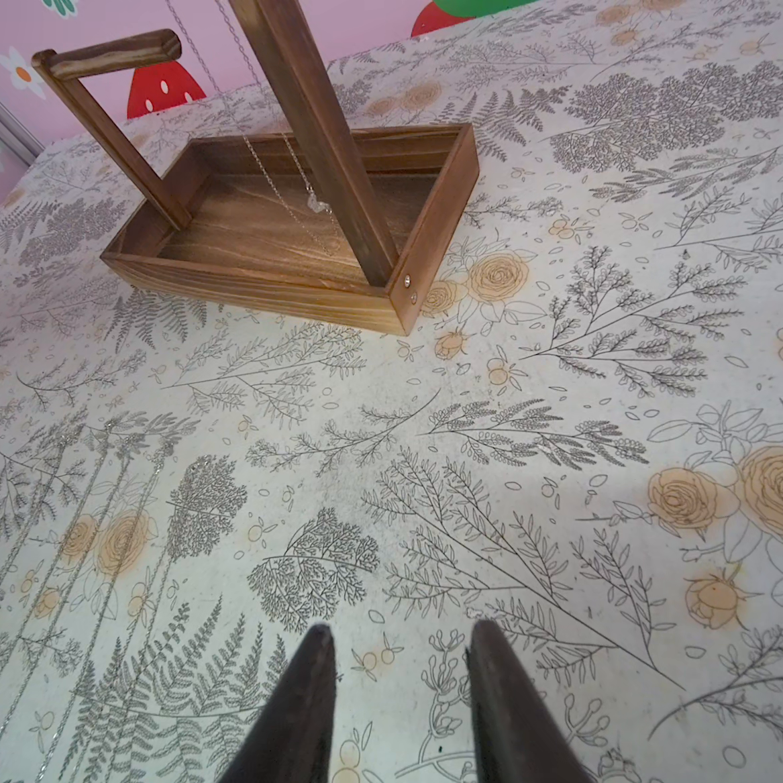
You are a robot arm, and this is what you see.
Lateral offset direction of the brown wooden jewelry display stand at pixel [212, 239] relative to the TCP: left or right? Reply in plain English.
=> The brown wooden jewelry display stand at pixel [212, 239] lies to the gripper's left.
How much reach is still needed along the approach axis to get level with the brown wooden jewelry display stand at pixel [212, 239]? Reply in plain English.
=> Only counting the approach direction, the brown wooden jewelry display stand at pixel [212, 239] is forward of the fingertip plane by 15 in.
